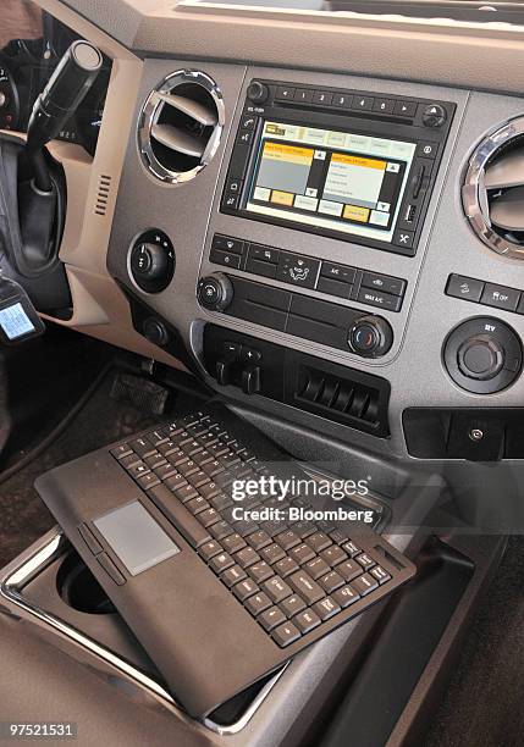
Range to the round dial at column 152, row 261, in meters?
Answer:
Close to 1.087 m.
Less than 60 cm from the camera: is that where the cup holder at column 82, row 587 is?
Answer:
nope
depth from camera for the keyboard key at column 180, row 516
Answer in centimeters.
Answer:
96.5 cm, roughly.
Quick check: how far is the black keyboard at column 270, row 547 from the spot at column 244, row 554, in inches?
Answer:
0.9 in or so.
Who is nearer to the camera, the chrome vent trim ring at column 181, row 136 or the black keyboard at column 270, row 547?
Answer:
The black keyboard is closer.
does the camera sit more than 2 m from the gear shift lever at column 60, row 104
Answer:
nope
